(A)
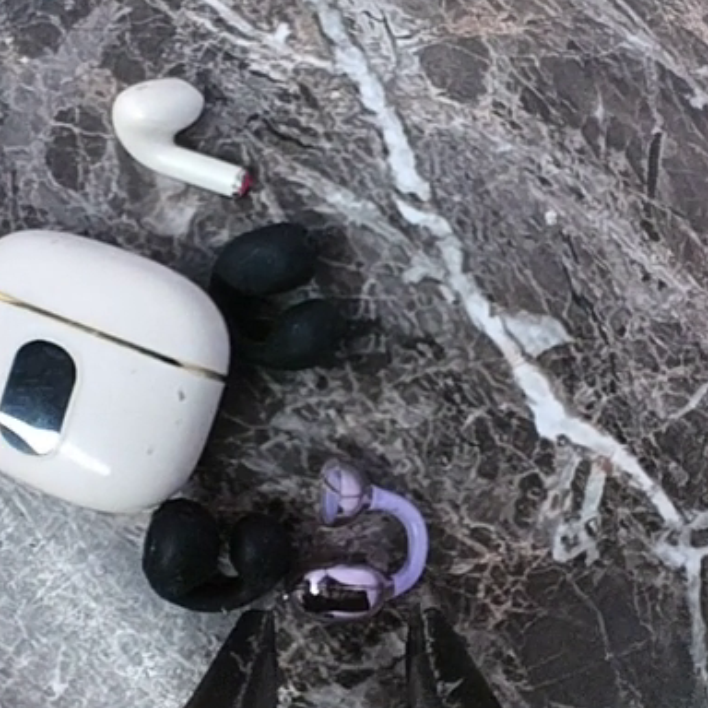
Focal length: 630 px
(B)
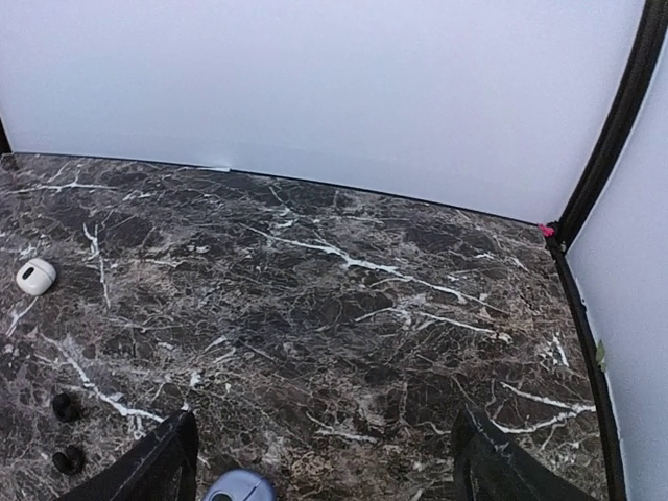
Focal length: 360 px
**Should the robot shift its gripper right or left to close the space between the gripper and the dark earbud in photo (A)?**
Left.

